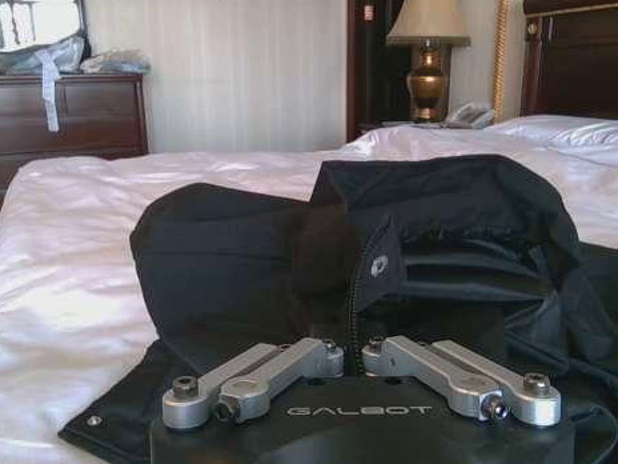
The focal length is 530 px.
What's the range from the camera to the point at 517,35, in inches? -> Estimated at 96.9 inches.
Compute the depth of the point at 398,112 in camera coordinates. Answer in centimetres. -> Its depth is about 402.5 centimetres.
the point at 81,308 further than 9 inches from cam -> Yes
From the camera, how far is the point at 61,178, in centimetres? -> About 130.3 centimetres from the camera.
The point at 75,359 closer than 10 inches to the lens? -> No
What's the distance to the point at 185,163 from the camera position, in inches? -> About 59.7 inches from the camera.
